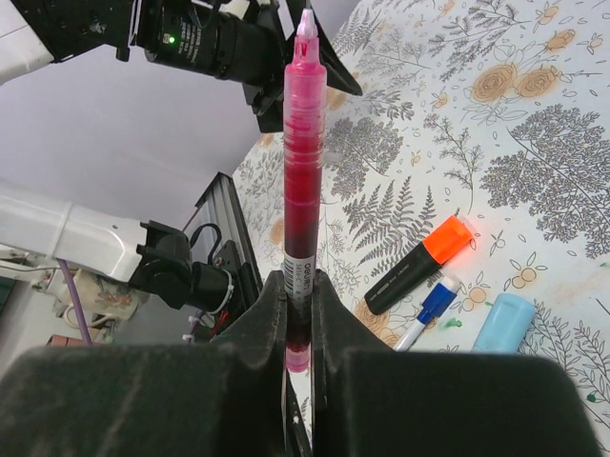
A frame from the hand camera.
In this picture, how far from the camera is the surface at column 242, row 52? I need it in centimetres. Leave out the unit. 33.9
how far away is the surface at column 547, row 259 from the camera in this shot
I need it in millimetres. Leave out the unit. 244
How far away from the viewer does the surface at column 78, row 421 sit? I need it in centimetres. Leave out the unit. 3.1
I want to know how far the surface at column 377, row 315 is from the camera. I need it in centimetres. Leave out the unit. 33.0
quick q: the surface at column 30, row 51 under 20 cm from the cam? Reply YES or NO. NO.
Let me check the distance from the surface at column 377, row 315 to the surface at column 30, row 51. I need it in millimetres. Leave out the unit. 350
